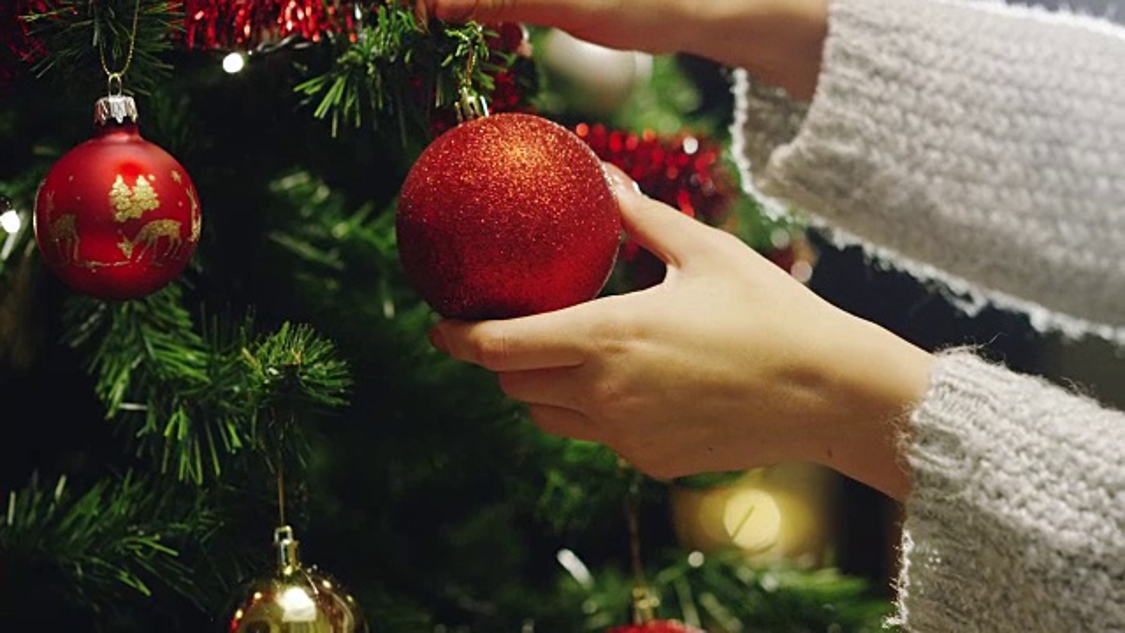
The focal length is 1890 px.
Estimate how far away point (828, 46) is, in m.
0.868
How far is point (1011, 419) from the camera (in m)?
0.736
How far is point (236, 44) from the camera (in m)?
0.774
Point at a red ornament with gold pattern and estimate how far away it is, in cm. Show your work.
Pixel: (116, 211)
Edge pixels: (116, 95), (116, 299)
Span in the image = 299 − 95 = 204 px
True span ≈ 7.5 cm
Distance = focal length × true span / span in the image = 1890 × 7.5 / 204 = 69.5 cm
